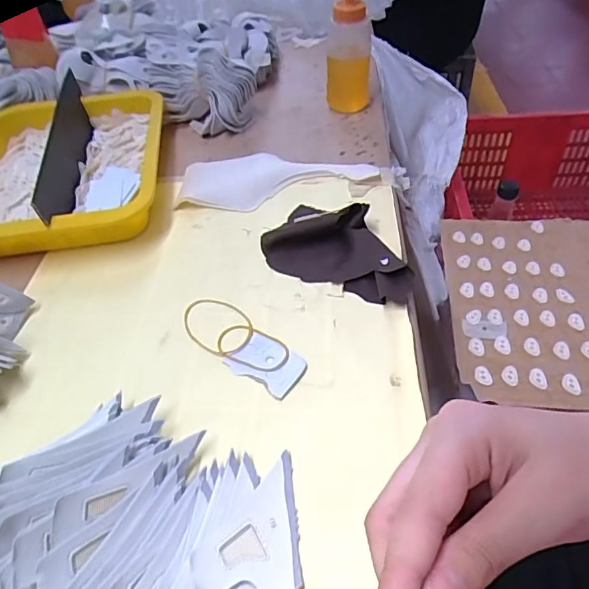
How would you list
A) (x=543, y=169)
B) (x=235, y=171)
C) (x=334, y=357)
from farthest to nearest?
(x=543, y=169), (x=235, y=171), (x=334, y=357)

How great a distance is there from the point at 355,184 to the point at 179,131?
23.6 centimetres

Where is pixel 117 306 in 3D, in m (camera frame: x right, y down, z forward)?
(-0.142, 0.009, 0.397)

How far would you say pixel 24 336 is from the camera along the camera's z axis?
0.38 metres

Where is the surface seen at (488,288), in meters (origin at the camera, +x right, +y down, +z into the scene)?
(0.257, -0.008, 0.657)

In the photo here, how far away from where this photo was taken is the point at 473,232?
73.6 centimetres

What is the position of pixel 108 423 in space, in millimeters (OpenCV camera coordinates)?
(-112, 77, 296)

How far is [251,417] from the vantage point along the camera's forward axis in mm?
317

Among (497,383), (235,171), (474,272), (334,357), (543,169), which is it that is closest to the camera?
(334,357)

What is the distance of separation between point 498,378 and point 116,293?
0.42 m

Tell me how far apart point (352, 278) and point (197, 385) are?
0.14 m

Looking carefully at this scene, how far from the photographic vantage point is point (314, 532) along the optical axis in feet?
0.88

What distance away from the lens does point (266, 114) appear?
0.61 m

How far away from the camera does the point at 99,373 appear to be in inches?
14.25

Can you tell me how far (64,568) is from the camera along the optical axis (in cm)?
23.9

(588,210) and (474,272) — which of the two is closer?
(474,272)

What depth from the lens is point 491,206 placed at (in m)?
1.10

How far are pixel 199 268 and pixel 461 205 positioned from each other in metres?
0.84

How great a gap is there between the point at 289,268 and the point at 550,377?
348mm

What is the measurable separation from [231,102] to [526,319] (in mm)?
440

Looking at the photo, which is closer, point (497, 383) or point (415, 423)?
point (415, 423)

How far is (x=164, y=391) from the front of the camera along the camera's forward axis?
34.0cm

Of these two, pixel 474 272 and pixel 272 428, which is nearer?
pixel 272 428
